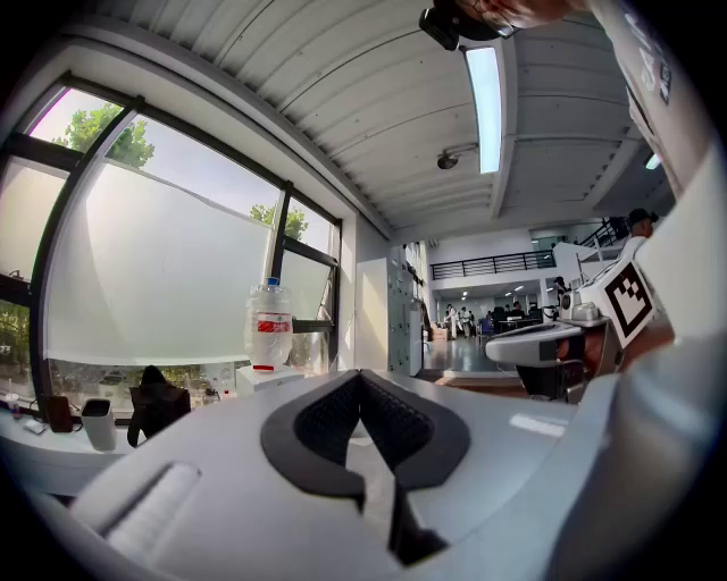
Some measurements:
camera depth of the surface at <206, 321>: 3.2ft
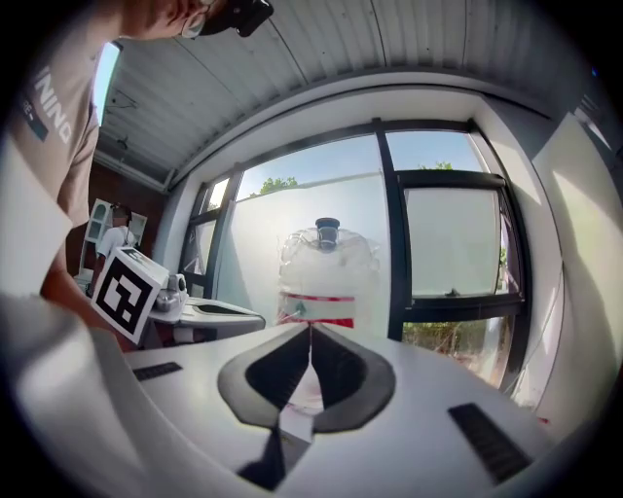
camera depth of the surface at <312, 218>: 3.6ft
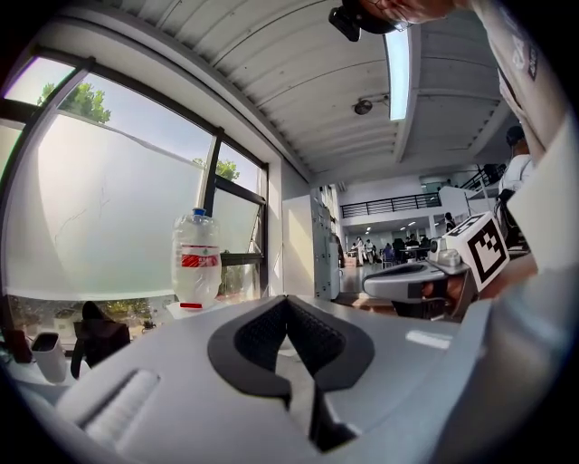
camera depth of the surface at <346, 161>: 8.2ft
